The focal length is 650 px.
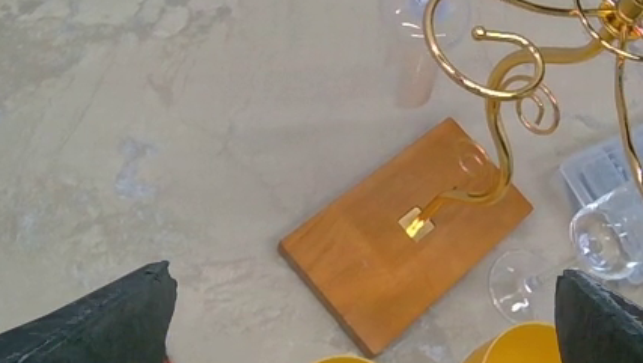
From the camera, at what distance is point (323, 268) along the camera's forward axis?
532 mm

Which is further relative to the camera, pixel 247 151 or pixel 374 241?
pixel 247 151

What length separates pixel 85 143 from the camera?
22.15 inches

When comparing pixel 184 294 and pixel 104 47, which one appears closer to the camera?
pixel 184 294

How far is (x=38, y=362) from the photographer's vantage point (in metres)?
0.10

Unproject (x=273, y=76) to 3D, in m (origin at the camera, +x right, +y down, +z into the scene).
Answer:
(-0.044, -0.100, 0.624)

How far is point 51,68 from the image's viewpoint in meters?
0.59

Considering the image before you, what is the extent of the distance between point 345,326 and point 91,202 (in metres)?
0.23

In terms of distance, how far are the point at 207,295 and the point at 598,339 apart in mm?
443

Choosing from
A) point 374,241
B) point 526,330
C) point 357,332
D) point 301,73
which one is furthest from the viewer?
point 301,73

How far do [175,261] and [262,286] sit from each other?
0.07m

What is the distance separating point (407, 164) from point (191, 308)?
0.22 m

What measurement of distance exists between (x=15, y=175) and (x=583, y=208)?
50.0cm

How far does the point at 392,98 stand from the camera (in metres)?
0.64

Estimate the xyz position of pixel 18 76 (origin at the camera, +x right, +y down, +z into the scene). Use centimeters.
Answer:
(-25.3, -8.9, 57.7)

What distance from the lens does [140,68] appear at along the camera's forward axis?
1.974 feet

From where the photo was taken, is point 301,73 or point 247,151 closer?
point 247,151

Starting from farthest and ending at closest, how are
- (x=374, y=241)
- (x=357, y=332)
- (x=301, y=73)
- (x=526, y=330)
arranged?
1. (x=301, y=73)
2. (x=374, y=241)
3. (x=357, y=332)
4. (x=526, y=330)

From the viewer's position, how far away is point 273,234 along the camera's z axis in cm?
55.8

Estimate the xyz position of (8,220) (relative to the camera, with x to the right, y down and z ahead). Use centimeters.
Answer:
(-23.7, 3.0, 52.5)

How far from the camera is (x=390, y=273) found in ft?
1.78

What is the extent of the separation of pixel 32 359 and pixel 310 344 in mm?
444

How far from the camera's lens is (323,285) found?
0.53 meters
